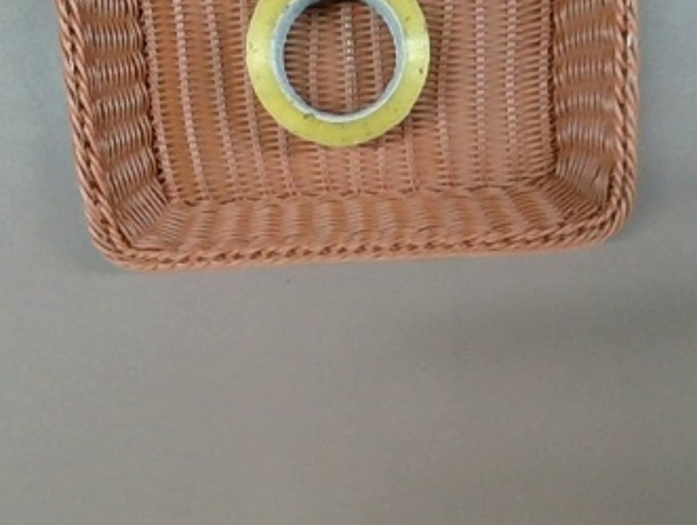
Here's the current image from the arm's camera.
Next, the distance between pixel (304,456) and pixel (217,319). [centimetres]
About 12.3 cm.
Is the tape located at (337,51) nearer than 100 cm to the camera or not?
yep
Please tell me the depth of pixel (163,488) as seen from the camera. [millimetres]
It's about 617 mm away.
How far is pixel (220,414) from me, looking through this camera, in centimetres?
Its depth is about 60.7 cm.
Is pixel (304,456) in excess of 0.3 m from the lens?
yep
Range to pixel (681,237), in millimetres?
Maybe 579 mm.
